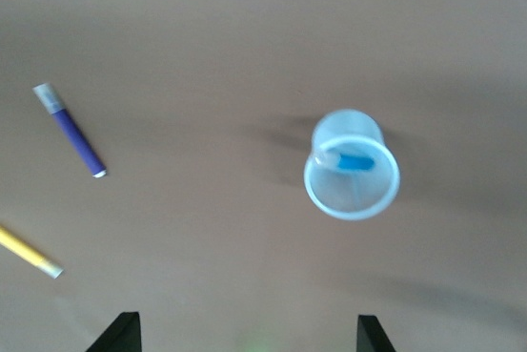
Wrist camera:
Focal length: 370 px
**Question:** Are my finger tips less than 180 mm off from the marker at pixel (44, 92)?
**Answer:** no

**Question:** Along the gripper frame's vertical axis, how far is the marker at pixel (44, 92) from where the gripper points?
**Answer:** up by 146 mm

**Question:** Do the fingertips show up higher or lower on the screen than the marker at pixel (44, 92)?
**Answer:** lower

